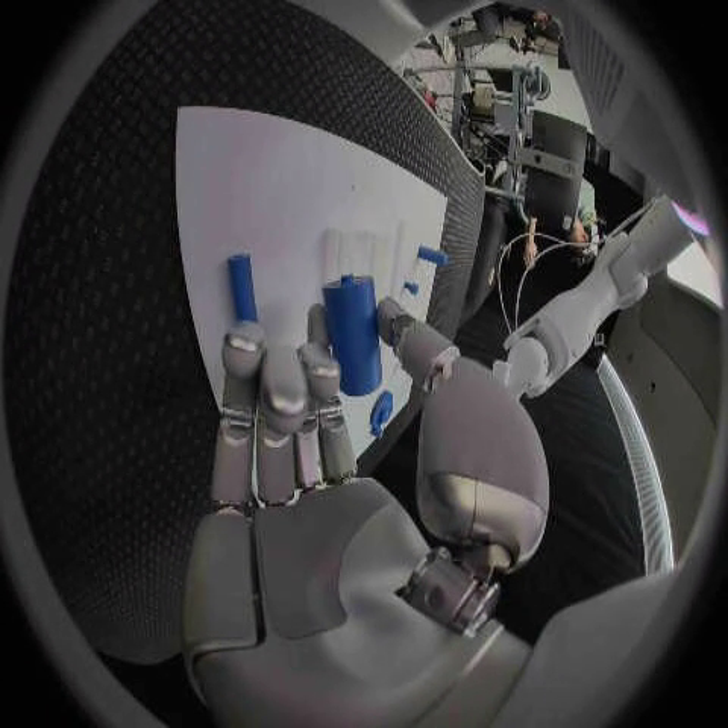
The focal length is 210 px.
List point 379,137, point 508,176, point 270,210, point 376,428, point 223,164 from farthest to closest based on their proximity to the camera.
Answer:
1. point 508,176
2. point 376,428
3. point 379,137
4. point 270,210
5. point 223,164

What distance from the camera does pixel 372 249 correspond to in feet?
0.68

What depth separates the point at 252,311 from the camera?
11.8cm

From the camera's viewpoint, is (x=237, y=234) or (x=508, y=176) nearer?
(x=237, y=234)

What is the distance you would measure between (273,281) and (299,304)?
30mm

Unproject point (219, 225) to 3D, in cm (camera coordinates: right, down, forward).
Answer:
(-8.6, -6.8, 9.6)

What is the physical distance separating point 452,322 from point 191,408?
681 mm

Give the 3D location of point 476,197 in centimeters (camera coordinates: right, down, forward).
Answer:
(33.9, -37.7, 44.8)

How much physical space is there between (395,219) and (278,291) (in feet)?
0.52

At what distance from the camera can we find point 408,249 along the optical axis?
0.26m

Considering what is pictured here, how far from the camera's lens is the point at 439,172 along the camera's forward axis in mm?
261

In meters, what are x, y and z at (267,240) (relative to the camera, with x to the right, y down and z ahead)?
(-0.064, -0.069, 0.125)

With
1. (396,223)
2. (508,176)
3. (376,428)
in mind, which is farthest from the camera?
(508,176)

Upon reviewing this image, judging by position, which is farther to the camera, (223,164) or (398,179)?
(398,179)

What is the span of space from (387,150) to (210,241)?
0.625 ft

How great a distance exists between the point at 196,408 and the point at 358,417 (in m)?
0.24

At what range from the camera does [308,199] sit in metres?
0.14

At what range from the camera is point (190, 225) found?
83 millimetres

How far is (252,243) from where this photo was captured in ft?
0.39

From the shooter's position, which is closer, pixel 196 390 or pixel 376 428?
pixel 196 390

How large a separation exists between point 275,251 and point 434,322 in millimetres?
419

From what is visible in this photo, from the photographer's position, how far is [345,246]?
7.03 inches

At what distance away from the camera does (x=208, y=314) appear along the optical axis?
0.363 feet
